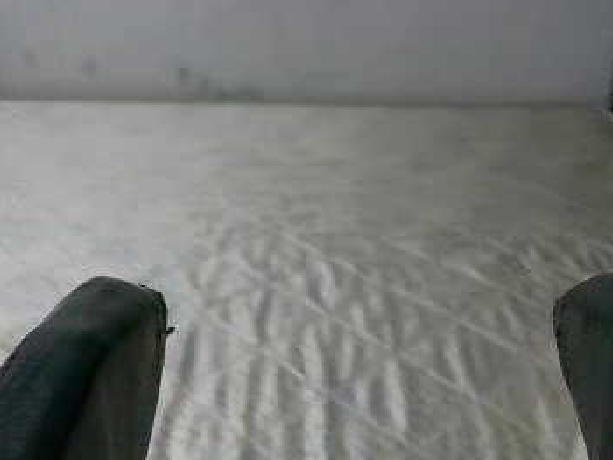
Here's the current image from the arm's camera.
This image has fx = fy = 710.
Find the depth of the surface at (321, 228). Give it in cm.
Close to 96.5 centimetres.
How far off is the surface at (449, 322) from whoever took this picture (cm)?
Looks like 78.2 centimetres.
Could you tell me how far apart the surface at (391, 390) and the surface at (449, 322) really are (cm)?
13.6 centimetres or so.
